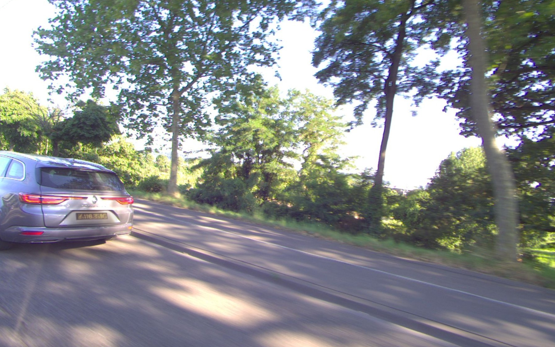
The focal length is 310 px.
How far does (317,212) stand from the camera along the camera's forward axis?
52.2 ft

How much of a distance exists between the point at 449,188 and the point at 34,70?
17.8m

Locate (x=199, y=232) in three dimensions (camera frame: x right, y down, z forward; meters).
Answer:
(-1.82, 1.32, 7.12)

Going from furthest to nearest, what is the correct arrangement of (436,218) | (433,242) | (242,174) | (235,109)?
(242,174)
(436,218)
(433,242)
(235,109)

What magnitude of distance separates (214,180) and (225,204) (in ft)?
8.24

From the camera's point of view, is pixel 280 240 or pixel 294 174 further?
pixel 294 174

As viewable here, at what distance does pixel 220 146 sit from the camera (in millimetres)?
30475

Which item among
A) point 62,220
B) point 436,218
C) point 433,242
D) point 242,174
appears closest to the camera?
point 62,220

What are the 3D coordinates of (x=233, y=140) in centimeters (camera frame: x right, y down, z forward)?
(-407, -295, 2848)

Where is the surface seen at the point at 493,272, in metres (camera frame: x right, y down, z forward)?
(4.14, 1.83, 5.87)

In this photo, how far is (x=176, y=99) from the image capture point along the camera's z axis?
474 inches

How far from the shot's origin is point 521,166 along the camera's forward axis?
1515 centimetres

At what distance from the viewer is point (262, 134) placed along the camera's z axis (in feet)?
89.0

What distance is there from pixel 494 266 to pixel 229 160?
22.6 meters

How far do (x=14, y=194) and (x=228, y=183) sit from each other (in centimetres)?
2196

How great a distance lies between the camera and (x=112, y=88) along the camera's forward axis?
11.8 m

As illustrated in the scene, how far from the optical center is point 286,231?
8.15 m

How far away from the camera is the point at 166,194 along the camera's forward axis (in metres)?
11.7

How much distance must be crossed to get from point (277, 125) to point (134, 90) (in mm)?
17841

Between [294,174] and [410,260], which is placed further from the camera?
[294,174]

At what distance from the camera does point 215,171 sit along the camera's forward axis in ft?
95.4

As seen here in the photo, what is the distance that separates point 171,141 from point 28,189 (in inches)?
307

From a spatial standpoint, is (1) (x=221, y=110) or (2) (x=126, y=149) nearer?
(1) (x=221, y=110)
